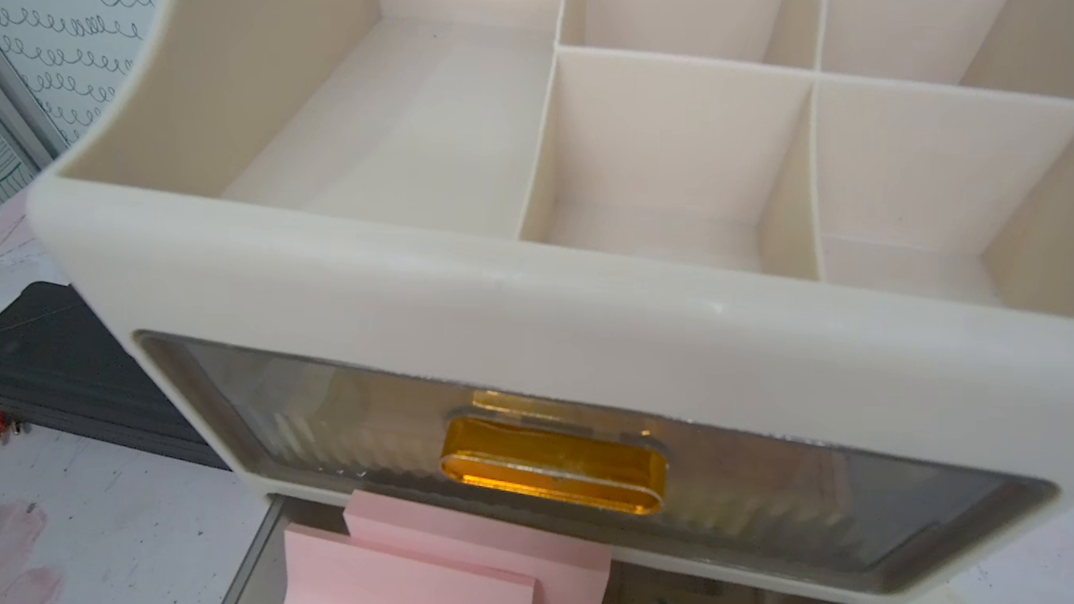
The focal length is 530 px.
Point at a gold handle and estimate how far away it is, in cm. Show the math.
Position in the image: (545, 463)
Edges: (445, 445), (664, 485)
Apparent span = sqrt((664 - 445)**2 + (485 - 445)**2) = 223 px
Actual span ~ 4.8 cm
Depth = focal length * actual span / apparent span = 530 * 4.8 / 223 = 11.4 cm
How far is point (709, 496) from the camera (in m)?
0.12
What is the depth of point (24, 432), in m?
0.35
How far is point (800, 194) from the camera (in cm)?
11.8
